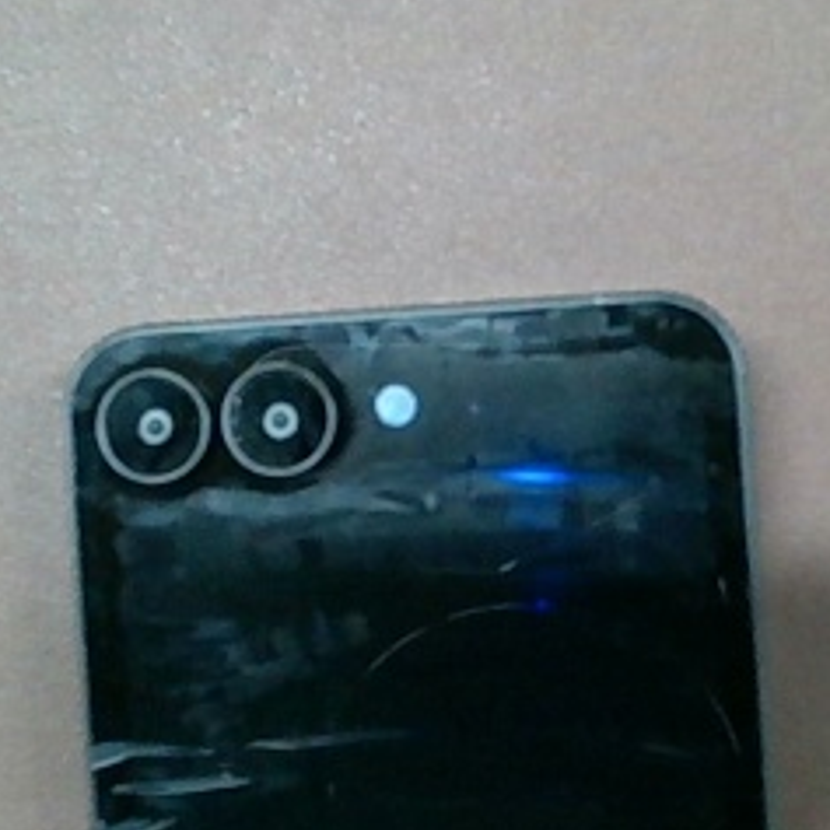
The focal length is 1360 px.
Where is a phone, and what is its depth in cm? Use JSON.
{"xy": [432, 807], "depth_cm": 14.3}
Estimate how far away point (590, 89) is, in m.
0.156
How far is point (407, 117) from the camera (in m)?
0.156
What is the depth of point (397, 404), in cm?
14.4
